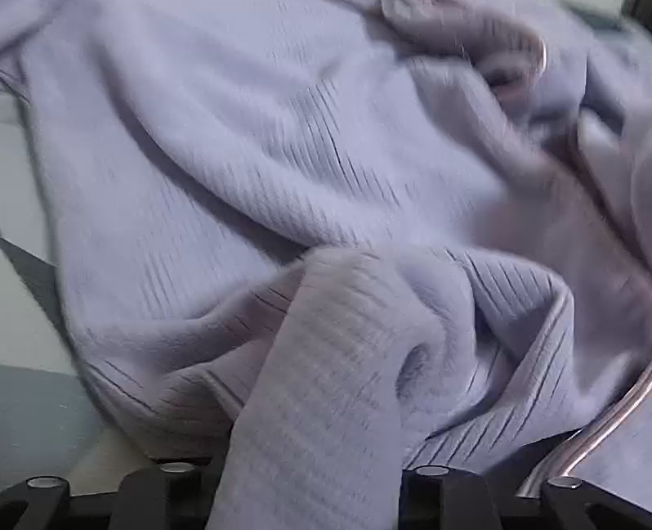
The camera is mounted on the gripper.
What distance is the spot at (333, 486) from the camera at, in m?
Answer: Approx. 0.099 m
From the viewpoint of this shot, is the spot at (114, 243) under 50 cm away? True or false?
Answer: True
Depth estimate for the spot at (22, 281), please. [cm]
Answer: Approx. 20.6 cm
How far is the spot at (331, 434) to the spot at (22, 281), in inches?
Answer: Approx. 6.1 in
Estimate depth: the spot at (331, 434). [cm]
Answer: Approx. 10.3 cm
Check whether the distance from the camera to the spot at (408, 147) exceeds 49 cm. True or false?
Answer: False
